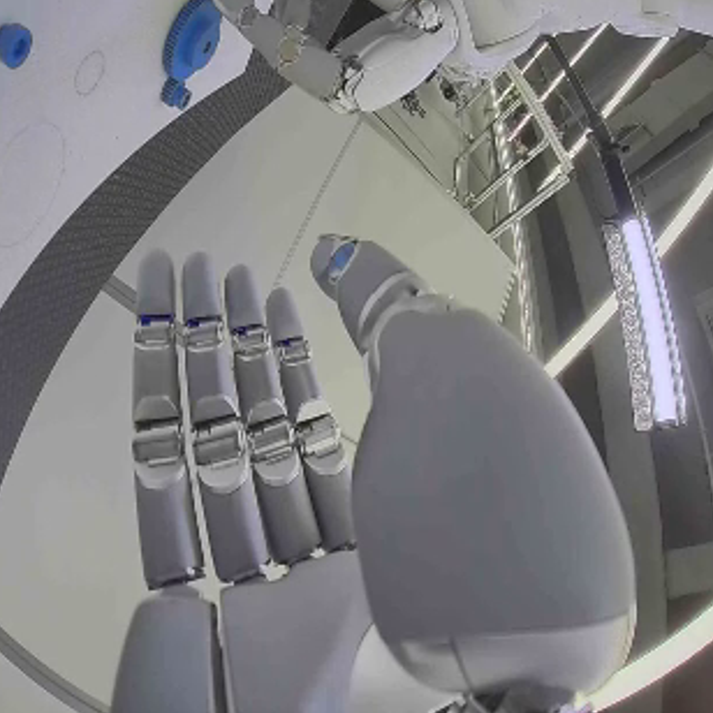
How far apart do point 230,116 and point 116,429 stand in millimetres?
763

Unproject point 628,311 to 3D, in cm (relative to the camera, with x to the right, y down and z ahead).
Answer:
(56.5, -7.9, 49.6)

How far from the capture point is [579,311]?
207.8 centimetres

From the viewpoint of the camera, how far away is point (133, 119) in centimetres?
17.9

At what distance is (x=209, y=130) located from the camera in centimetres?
34.1

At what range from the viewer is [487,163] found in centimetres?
251.9

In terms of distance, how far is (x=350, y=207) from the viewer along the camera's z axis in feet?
3.639

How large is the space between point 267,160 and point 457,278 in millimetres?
871

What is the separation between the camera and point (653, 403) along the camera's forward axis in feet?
1.439

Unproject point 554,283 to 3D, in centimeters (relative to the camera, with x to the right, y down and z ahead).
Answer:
(171.3, -51.9, 235.6)

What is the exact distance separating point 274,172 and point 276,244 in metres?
0.202

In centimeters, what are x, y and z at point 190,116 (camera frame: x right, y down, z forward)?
(-18.0, -20.4, 27.4)

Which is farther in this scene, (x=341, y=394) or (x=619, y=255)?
(x=341, y=394)

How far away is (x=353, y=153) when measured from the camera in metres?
1.080

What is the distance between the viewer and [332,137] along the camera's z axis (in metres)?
1.044

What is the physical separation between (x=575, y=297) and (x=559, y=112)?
1.643m

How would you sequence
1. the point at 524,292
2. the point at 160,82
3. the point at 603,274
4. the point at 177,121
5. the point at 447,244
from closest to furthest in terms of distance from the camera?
the point at 160,82 → the point at 177,121 → the point at 447,244 → the point at 603,274 → the point at 524,292

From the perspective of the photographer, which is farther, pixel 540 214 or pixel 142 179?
pixel 540 214

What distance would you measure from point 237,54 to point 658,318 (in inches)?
30.73

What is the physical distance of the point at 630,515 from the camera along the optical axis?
1.387 m

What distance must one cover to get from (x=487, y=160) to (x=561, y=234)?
87.1 cm

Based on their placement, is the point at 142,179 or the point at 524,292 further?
the point at 524,292

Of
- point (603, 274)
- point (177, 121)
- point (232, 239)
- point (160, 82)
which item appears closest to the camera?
point (160, 82)
